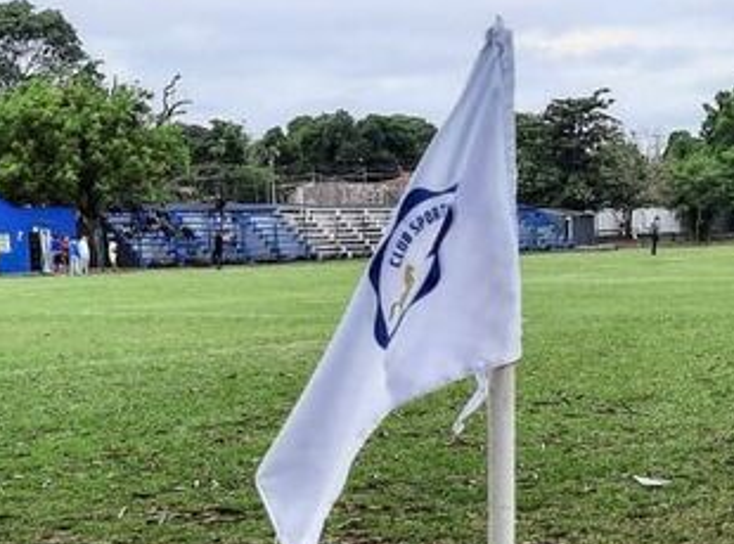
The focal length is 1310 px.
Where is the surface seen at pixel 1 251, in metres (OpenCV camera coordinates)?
(-14.10, -0.79, 49.47)

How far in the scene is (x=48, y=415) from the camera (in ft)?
31.9

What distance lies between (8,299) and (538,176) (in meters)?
49.7

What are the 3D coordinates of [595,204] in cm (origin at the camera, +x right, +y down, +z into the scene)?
(1262, -373, 7422)

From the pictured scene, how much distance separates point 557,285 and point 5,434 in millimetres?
20783

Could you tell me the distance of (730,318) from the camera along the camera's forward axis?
17.6 meters

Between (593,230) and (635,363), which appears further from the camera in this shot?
(593,230)

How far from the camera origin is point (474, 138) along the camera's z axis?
8.51 feet

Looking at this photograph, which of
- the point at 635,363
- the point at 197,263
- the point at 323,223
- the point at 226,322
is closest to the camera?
the point at 635,363

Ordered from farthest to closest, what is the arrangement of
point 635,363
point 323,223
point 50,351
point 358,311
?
point 323,223 → point 50,351 → point 635,363 → point 358,311

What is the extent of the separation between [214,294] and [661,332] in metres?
13.6

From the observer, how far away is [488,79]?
103 inches

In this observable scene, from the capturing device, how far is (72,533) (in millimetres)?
6014

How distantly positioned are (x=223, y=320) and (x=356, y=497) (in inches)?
498

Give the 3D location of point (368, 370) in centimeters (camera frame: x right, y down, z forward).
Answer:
(0, 19, 253)

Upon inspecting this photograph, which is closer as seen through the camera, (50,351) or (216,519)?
(216,519)

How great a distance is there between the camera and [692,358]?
12.6 m

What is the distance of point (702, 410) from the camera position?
9277 millimetres

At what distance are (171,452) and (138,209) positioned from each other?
165ft

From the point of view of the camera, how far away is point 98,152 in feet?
165

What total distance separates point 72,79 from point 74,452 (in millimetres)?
51053

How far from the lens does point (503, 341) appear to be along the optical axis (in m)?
2.57

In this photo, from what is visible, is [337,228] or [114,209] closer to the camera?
[114,209]
